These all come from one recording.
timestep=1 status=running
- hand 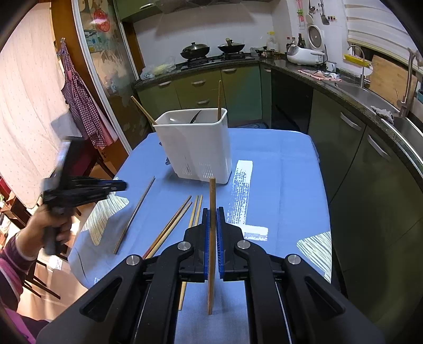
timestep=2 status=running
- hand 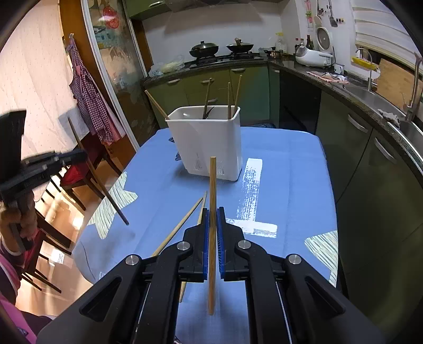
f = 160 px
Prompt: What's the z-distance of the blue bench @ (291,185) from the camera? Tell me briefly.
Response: 33.1 centimetres, roughly.

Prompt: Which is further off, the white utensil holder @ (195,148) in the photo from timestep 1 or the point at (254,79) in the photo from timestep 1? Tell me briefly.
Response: Farther: the point at (254,79) in the photo from timestep 1

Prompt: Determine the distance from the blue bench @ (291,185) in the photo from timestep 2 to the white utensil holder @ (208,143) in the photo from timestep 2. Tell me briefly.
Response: Roughly 20.2 centimetres.

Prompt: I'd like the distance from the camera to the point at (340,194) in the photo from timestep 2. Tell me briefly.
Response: Estimated at 67.4 centimetres.

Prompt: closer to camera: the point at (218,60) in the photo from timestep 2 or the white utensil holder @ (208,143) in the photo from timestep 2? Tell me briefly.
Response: The white utensil holder @ (208,143) in the photo from timestep 2.

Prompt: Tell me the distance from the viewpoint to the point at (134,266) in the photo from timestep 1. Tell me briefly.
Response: I'd say 6.2 centimetres.

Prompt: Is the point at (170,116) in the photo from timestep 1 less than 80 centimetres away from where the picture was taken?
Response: yes

